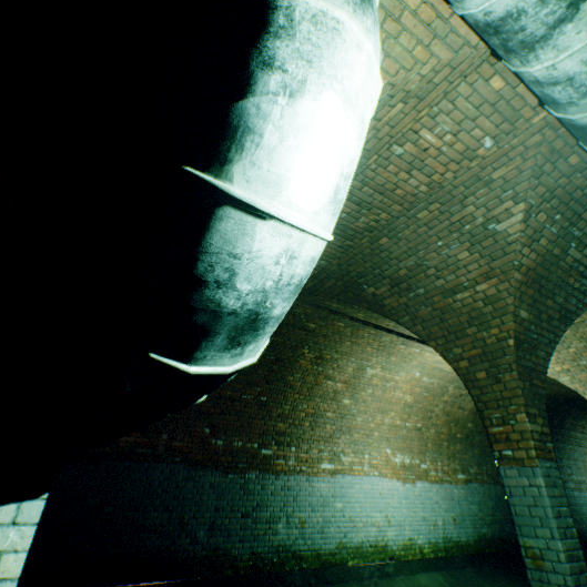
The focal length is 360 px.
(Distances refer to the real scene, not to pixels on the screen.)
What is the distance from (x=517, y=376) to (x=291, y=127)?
4602mm

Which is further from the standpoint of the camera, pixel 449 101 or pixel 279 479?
pixel 279 479

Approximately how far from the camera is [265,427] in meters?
7.70

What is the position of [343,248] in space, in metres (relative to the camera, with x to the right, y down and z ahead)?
(0.68, -0.64, 4.85)

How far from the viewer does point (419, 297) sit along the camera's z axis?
4.98 meters

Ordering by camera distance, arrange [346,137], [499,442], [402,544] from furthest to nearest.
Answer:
[402,544] → [499,442] → [346,137]

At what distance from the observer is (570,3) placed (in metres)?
1.55

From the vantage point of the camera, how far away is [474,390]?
4.72m

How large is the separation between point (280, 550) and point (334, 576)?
131cm

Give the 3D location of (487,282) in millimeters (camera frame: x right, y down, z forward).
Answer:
(2360, -149, 4343)

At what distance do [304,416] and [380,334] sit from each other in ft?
8.81

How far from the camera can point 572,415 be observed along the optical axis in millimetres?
13449

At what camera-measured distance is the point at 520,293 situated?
4.29 m

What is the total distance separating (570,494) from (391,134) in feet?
55.0

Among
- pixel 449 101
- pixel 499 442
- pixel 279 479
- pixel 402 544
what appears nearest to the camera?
pixel 449 101

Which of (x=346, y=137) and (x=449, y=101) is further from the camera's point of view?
(x=449, y=101)

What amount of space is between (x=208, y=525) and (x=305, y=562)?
2.23 metres

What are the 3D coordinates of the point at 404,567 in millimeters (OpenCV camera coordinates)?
(2495, 6155, 8326)

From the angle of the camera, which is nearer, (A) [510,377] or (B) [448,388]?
(A) [510,377]

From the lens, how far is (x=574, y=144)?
3295mm

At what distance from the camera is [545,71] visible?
1868mm

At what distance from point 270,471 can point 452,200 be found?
248 inches

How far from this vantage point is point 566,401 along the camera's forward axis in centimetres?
1174
